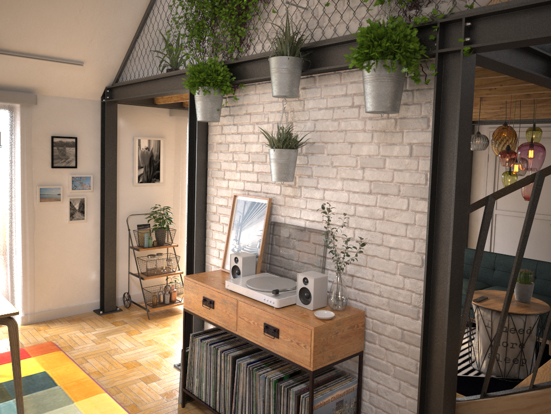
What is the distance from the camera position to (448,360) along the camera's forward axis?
232 centimetres

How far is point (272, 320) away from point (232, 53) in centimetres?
197

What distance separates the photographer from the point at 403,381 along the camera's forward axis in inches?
102

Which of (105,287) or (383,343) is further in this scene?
(105,287)

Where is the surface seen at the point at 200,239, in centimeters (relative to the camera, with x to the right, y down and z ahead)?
(-62, 43, 395)

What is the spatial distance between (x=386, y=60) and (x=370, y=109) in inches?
9.9

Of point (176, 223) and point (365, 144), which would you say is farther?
point (176, 223)

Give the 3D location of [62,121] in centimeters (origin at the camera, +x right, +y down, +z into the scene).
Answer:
(-225, -69, 505)

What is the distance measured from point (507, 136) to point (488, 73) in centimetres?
141

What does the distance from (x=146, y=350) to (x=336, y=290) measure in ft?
8.10

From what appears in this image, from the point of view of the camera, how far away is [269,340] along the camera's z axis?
8.85 feet

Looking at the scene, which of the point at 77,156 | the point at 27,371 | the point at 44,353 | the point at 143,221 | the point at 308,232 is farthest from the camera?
the point at 143,221

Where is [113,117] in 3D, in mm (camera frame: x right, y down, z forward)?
(-1783, -762, 5239)

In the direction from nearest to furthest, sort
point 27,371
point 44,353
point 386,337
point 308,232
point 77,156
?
point 386,337 → point 308,232 → point 27,371 → point 44,353 → point 77,156

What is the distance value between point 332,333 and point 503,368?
7.52 feet

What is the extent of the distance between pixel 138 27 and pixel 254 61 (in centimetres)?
190

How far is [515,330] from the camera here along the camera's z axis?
3.92 metres

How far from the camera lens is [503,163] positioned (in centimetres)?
413

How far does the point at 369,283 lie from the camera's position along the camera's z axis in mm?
2739

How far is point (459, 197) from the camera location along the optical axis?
7.45 feet

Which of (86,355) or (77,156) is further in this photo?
(77,156)

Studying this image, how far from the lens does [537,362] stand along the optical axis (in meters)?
2.24

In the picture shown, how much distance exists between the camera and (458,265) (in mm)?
2316
